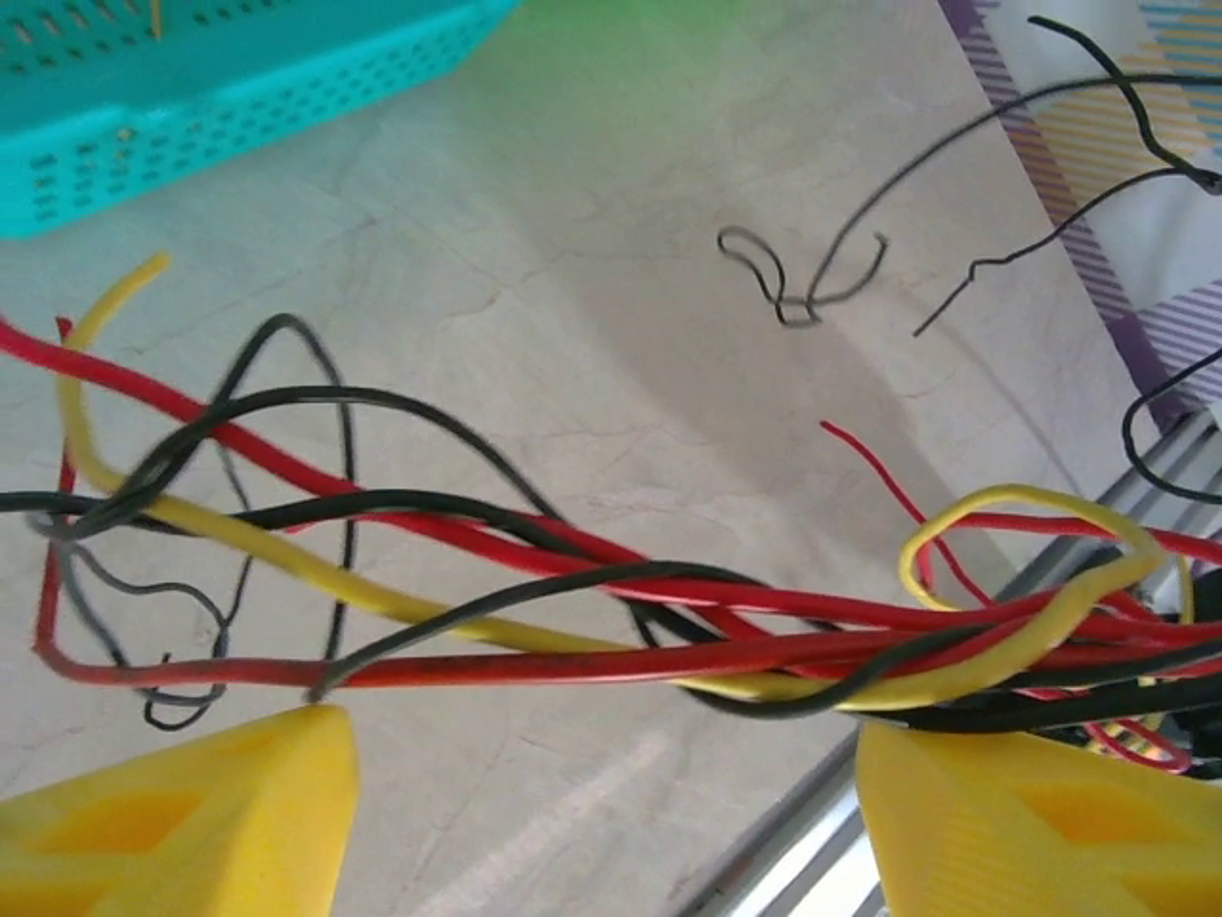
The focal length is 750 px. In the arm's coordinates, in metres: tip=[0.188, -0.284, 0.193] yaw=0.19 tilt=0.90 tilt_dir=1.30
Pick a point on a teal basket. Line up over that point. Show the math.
Teal basket: at (117, 109)
Where the gripper would land: (336, 728)
Error right in the picture ≈ -0.076 m
Error up in the picture ≈ 0.123 m
Picture right, in the arm's axes = (cos(yaw), sin(yaw)) = (cos(0.19), sin(0.19)) = (0.982, 0.189)
Picture up, in the arm's axes = (-sin(yaw), cos(yaw)) = (-0.189, 0.982)
Move = error right × picture right + error up × picture up = -0.076 × (0.982, 0.189) + 0.123 × (-0.189, 0.982) = (-0.098, 0.106) m
New position = tip + move = (0.188, -0.284) + (-0.098, 0.106) = (0.090, -0.178) m
Distance to move = √((-0.098)² + 0.106²) = 0.144 m
Lined up before moving (within 0.02 m)? 0.144 ≥ 0.02, so no
